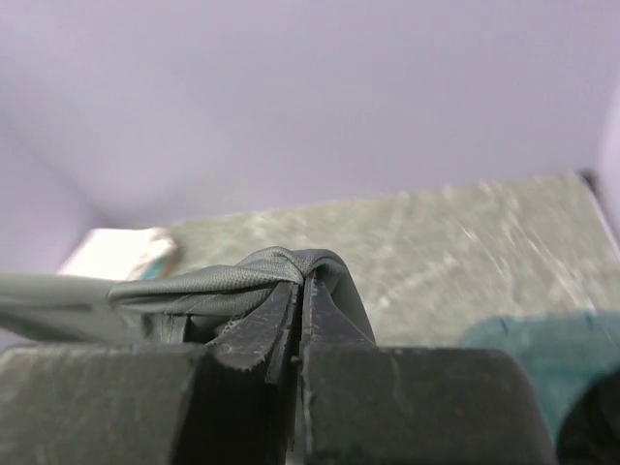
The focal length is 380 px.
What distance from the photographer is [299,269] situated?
0.140m

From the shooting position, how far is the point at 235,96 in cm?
70.5

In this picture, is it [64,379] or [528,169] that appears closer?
[64,379]

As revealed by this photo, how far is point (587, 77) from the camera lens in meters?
0.594

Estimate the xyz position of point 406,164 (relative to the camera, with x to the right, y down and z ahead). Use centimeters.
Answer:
(18.1, -13.6, 77.7)

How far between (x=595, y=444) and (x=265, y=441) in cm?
50.8

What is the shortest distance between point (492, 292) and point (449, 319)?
0.085 m

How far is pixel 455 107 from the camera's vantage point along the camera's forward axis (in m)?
0.664

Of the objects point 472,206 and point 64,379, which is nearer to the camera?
point 64,379

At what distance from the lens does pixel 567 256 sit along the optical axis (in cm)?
62.3

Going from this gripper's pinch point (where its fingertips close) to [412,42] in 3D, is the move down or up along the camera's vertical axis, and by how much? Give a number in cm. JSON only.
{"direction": "up", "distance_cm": 31.2}

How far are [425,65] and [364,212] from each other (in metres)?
0.319

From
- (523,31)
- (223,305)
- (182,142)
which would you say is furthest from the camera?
(182,142)

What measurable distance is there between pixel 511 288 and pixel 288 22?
0.552 metres

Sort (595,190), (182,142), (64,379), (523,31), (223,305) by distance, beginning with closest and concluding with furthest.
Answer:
(64,379), (223,305), (523,31), (595,190), (182,142)

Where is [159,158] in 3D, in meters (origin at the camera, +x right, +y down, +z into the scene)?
(-0.357, -0.163, 0.854)

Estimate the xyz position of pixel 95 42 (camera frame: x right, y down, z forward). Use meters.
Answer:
(-0.388, -0.329, 0.658)

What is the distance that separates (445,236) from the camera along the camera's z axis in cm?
72.0

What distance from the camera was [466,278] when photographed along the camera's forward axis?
0.651 m

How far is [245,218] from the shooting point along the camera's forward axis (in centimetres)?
93.1

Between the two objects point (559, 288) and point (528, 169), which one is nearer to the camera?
point (559, 288)

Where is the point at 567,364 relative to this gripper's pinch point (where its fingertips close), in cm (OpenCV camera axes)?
(34.8, 16.6, 36.8)

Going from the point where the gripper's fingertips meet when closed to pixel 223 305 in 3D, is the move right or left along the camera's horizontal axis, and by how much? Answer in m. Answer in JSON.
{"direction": "left", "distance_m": 0.035}

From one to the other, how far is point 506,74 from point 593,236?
308mm

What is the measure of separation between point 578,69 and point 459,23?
20.6cm

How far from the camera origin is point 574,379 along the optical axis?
50.6cm

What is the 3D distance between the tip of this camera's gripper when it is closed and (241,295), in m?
0.030
